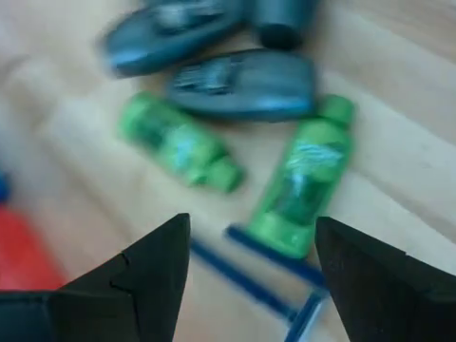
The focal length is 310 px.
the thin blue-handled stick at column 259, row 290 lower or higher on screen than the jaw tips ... Lower
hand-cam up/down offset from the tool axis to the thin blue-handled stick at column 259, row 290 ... Down by 8 centimetres
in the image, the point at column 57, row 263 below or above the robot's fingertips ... Below
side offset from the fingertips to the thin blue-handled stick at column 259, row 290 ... Right by 1 centimetre
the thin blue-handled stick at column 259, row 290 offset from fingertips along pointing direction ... 6 centimetres
